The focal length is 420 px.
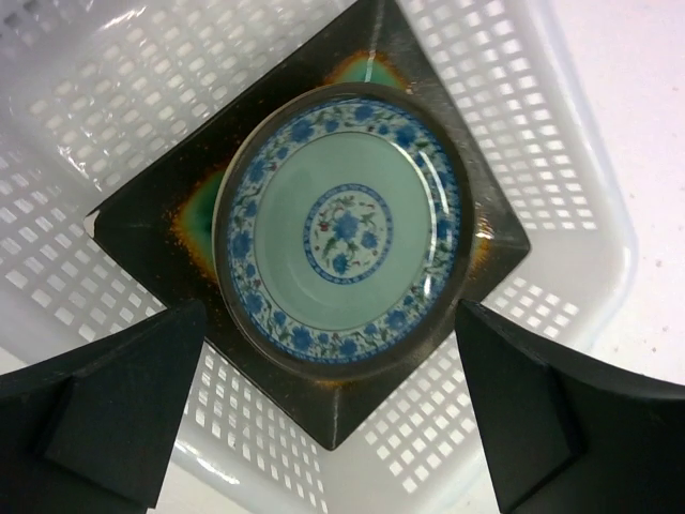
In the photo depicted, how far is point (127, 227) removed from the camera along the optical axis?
20.1 cm

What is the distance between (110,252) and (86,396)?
135 mm

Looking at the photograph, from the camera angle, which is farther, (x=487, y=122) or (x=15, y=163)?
(x=487, y=122)

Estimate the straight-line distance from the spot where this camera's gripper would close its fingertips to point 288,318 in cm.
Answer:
7.0

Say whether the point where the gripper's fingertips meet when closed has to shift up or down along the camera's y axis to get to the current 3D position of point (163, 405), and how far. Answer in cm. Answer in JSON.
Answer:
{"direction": "down", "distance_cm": 2.4}

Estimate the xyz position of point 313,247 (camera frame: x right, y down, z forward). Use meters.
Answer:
(-0.016, -0.008, 0.213)

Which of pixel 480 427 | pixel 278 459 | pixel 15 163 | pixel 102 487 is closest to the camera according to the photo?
pixel 102 487

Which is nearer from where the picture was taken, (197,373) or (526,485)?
(526,485)

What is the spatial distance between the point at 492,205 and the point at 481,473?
16.9 cm

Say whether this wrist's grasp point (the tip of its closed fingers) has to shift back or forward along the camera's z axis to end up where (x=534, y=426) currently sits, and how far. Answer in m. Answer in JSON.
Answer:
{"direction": "back", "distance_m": 0.061}

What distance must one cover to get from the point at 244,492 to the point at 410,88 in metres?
0.227

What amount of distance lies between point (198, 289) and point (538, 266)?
228mm

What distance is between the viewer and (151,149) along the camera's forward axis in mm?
230

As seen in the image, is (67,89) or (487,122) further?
(487,122)

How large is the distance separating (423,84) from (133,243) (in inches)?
7.12

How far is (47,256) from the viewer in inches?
6.60

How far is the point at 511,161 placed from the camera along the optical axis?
0.856 ft

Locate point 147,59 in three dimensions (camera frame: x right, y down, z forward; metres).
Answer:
(-0.105, -0.108, 0.219)

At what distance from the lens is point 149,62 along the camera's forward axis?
22.0cm

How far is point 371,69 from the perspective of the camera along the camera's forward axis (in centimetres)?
23.0

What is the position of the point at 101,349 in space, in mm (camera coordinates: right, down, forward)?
(-57, 20, 96)

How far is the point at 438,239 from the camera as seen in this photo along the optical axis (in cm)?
23.8

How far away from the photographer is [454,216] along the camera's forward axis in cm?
23.5

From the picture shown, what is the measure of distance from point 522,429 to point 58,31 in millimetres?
258

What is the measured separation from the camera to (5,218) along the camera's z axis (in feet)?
0.529

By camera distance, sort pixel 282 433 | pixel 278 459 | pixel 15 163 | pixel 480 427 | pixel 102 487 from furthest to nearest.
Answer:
pixel 282 433 > pixel 278 459 > pixel 15 163 > pixel 480 427 > pixel 102 487

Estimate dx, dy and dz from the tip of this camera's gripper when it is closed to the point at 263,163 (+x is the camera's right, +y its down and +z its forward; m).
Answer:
(-0.031, -0.061, 0.039)
